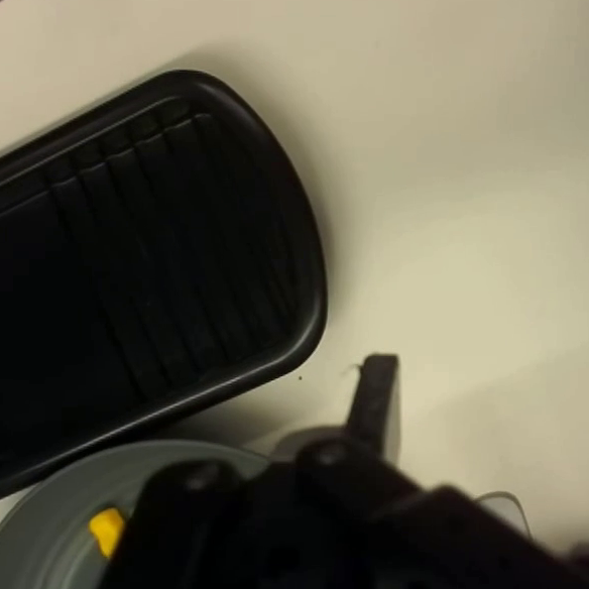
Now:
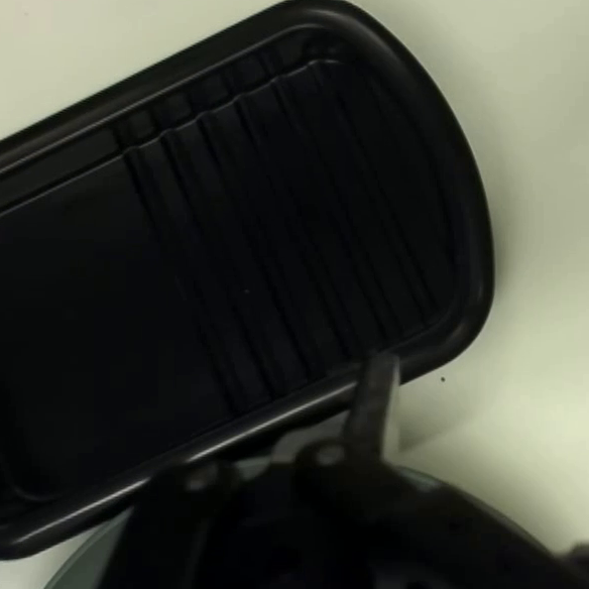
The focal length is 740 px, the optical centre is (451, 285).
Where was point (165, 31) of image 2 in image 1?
[80, 85]
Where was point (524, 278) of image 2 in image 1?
[366, 296]
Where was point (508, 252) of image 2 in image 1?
[353, 274]
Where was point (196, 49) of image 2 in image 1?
[94, 112]
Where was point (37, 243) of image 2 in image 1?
out of view
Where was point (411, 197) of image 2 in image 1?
[274, 229]
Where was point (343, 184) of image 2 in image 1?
[221, 217]
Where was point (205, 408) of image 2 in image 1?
[119, 393]
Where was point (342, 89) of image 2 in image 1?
[219, 138]
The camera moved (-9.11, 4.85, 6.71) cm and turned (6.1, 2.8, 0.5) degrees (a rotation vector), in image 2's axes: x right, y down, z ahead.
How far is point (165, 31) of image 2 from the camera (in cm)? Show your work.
Match in image 1: (80, 85)
Lens distortion: small
Without the rotation = (80, 85) rotated by (-6.1, -2.8, -0.5) degrees = (41, 167)
Shift in y = 167 - 31 = 136 px
Pixels from centre = 167 - 285 = -118 px
Depth = (focal length * move down - pixels from centre * move ahead) / shift = (740 * 4.85 - (-118) * 6.71) / 136 = (3589 - (-791.78)) / 136 = 4380.78 / 136 = 32.2 cm
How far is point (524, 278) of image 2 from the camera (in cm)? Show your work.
Match in image 1: (366, 296)
Lens distortion: small
Without the rotation = (366, 296) rotated by (-6.1, -2.8, -0.5) degrees = (329, 377)
Shift in x = 329 - 524 = -195 px
Pixels from centre = 329 - 451 = -122 px
Depth = (focal length * move right - pixels from centre * move ahead) / shift = (740 * (-9.11) - (-122) * 6.71) / (-195) = (-6741.4 - (-818.62)) / (-195) = -5922.78 / (-195) = 30.4 cm
